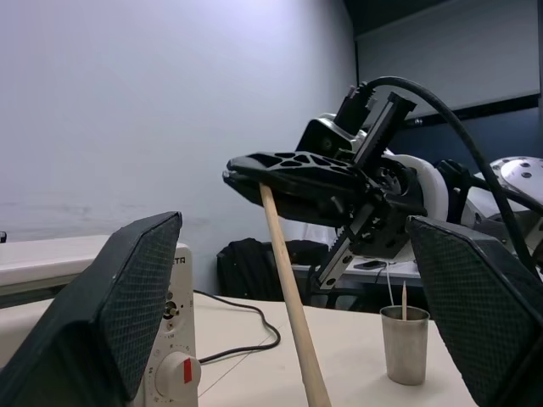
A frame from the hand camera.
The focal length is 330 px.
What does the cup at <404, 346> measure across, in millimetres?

51 mm.

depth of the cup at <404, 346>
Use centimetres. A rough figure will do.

41 cm.

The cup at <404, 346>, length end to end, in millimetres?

81 mm.

